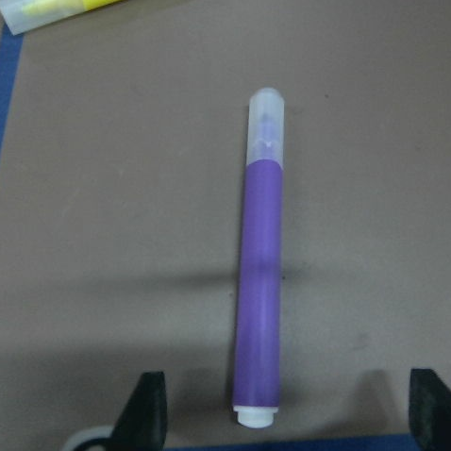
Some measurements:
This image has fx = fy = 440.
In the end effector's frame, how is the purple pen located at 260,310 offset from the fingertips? Left 0.9cm, then up 2.5cm, then forward 0.6cm
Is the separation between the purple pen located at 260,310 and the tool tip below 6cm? Yes
